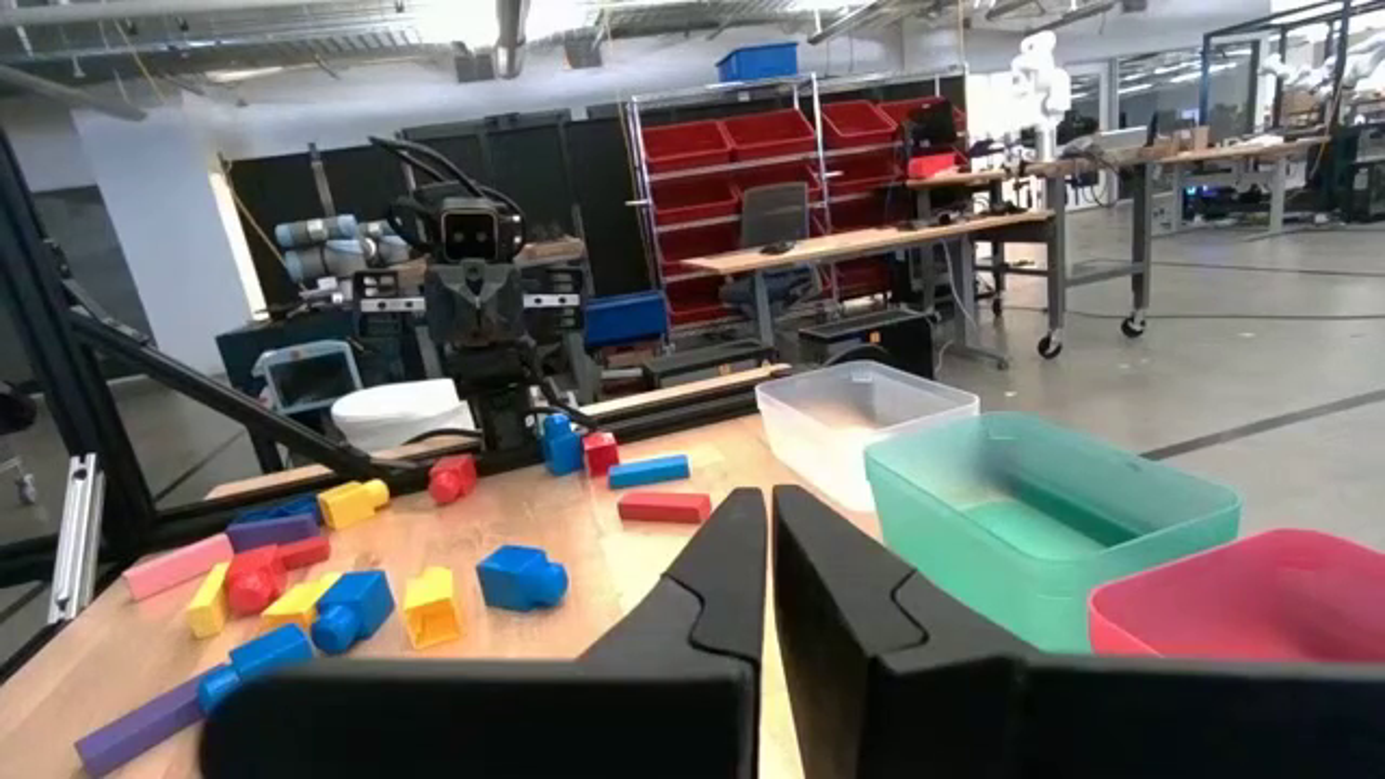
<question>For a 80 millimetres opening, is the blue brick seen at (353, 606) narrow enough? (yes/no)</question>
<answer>yes</answer>
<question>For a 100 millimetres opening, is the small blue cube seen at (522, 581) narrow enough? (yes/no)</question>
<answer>yes</answer>
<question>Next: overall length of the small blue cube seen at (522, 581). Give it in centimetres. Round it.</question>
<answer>6 centimetres end to end.</answer>
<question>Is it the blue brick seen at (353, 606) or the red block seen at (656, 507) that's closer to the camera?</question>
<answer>I'd say the blue brick.</answer>
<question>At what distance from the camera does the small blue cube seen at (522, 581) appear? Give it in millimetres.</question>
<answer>Maybe 463 millimetres.</answer>
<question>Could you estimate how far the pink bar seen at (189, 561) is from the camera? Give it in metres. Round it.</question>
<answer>About 0.59 metres from the camera.</answer>
